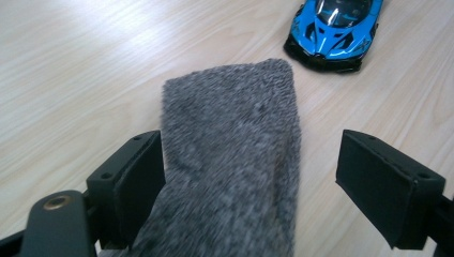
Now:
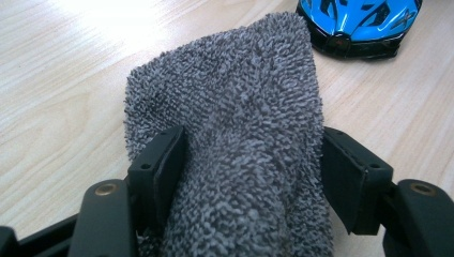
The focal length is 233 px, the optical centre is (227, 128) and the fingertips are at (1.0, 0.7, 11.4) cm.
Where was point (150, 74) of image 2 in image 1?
[184, 84]
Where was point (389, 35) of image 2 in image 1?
[352, 56]
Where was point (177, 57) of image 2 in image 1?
[205, 75]
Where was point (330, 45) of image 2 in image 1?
[312, 62]
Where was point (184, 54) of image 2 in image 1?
[210, 74]
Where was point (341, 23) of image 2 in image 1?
[319, 46]
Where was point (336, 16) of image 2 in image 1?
[316, 41]
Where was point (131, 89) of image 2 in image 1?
[168, 93]
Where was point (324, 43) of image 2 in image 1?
[308, 60]
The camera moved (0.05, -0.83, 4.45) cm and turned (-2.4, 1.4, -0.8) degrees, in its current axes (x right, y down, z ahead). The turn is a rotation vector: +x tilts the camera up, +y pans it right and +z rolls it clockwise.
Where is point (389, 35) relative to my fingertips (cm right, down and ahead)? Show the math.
Match in image 1: (352, 56)
Lens distortion: small
Corrected for the turn = (352, 56) rotated by (2.4, -1.4, 0.8) degrees = (347, 48)
Disparity in x = 347 − 389 = -42 px
Pixels from centre = 347 − 227 = 120 px
Depth = (focal length × move right − pixels from centre × move ahead) ÷ disparity = (233 × 0.05 − 120 × 4.45) ÷ (-42) = (11.65 − 534) ÷ (-42) = -522.35 ÷ (-42) = 12.4 cm
Right of the camera = (x − centre x) × depth ÷ focal length = (389 − 227) × 12.4 ÷ 233 = 8.6 cm
Down from the camera = (y − centre y) × depth ÷ focal length = (35 − 128) × 12.4 ÷ 233 = -4.9 cm
From the fingertips = (right, down, depth) − fingertips = (8.6, -4.9, 12.4) − (1.0, 0.7, 11.4) = (7.6, -5.6, 1.0) cm
If I closed now, would that point be between the fingertips? no
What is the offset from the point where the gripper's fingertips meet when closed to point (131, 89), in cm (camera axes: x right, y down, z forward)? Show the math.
Match in image 1: (168, 93)
Lens distortion: small
Corrected for the turn = (168, 93) rotated by (2.4, -1.4, 0.8) degrees = (162, 82)
Disparity in x = 162 − 131 = 31 px
Pixels from centre = 162 − 227 = -65 px
Depth = (focal length × move right − pixels from centre × move ahead) ÷ disparity = (233 × 0.05 − (-65) × 4.45) ÷ 31 = (11.65 − (-289.25)) ÷ 31 = 300.9 ÷ 31 = 9.7 cm
Right of the camera = (x − centre x) × depth ÷ focal length = (131 − 227) × 9.7 ÷ 233 = -4.0 cm
Down from the camera = (y − centre y) × depth ÷ focal length = (89 − 128) × 9.7 ÷ 233 = -1.6 cm
From the fingertips = (right, down, depth) − fingertips = (-4.0, -1.6, 9.7) − (1.0, 0.7, 11.4) = (-5.0, -2.3, -1.7) cm
If I closed now, would that point be between the fingertips? no
